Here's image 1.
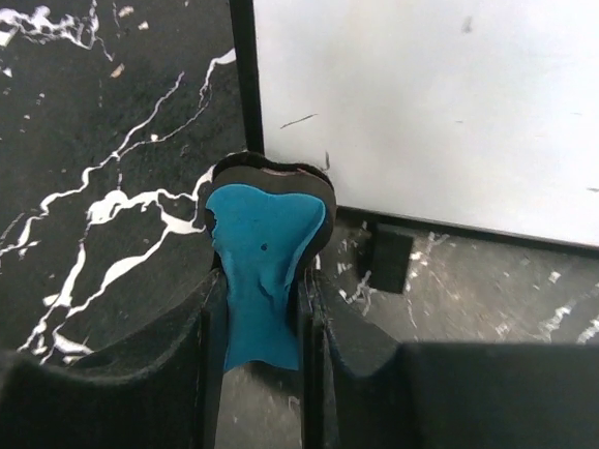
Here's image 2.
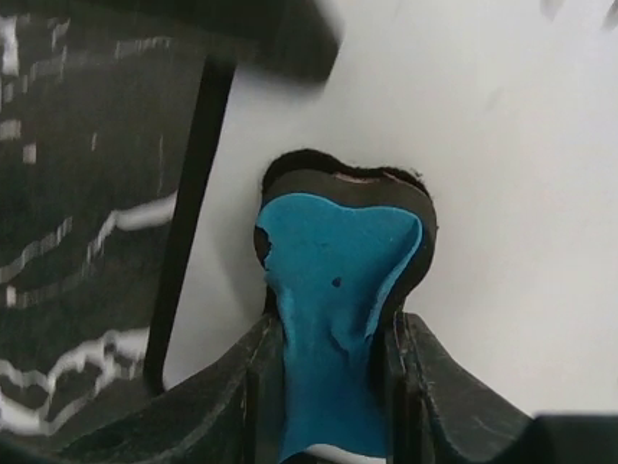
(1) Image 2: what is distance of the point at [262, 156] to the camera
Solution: 5.7in
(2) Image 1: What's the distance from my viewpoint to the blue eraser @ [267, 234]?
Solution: 4.9in
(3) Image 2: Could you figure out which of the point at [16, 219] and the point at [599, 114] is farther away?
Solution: the point at [16, 219]
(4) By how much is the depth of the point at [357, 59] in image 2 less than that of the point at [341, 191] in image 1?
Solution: 1.2in
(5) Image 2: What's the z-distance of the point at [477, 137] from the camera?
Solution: 4.9in
